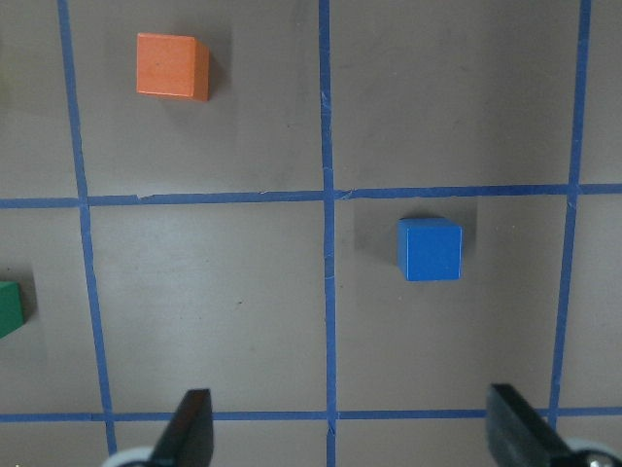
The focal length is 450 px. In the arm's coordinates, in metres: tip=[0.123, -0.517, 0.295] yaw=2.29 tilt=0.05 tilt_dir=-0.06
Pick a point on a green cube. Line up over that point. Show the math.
Green cube: at (12, 316)
Going straight down, the gripper lands at: (335, 253)
Gap right in the image ≈ -0.331 m
Gap up in the image ≈ -0.058 m
Image right, in the arm's axes = (cos(yaw), sin(yaw)) = (cos(2.29), sin(2.29)) = (-0.659, 0.752)
Image up, in the arm's axes = (-sin(yaw), cos(yaw)) = (-0.752, -0.659)
Move = gap right * image right + gap up * image up = -0.331 * (-0.659, 0.752) + (-0.058) * (-0.752, -0.659) = (0.262, -0.211) m
Target = tip + move = (0.123, -0.517) + (0.262, -0.211) = (0.385, -0.728) m
Distance to move = sqrt(0.262^2 + (-0.211)^2) = 0.336 m
Lined up before moving (within 0.02 m)? 0.336 >= 0.02, so no
